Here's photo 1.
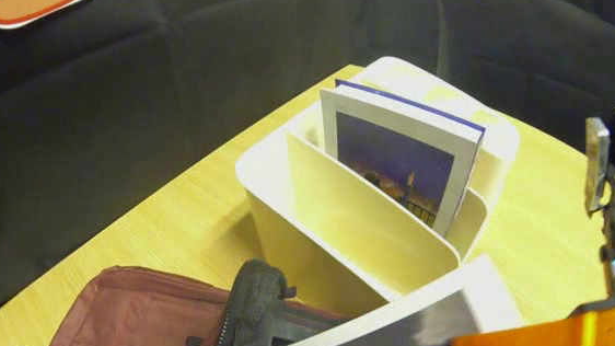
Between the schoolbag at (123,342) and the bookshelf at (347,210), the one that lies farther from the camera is the bookshelf.
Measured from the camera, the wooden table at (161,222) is 51 cm away.
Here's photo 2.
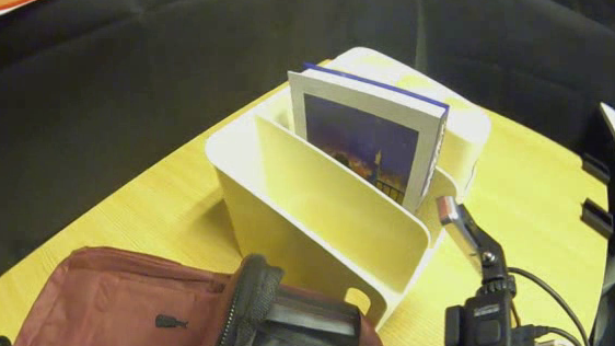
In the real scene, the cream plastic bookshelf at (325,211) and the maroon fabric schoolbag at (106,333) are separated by 29 cm, point to point.
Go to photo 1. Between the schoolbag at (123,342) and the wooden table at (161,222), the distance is 26 cm.
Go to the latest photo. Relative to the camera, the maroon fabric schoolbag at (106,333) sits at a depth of 27 cm.
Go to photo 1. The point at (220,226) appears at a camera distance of 51 cm.
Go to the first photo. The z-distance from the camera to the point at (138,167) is 49 cm.
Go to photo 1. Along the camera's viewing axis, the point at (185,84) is 47 cm out.
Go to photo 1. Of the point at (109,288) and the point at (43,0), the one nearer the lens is the point at (43,0).
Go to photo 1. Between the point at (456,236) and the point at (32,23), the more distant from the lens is the point at (456,236).
